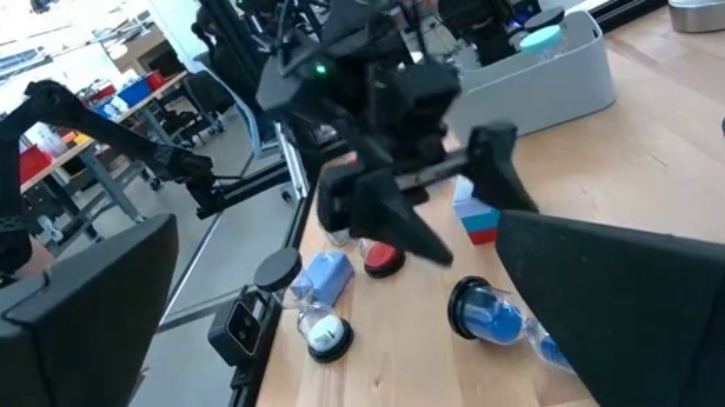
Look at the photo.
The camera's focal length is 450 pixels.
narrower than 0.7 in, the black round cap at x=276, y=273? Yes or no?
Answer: no
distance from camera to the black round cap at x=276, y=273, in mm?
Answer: 378 mm
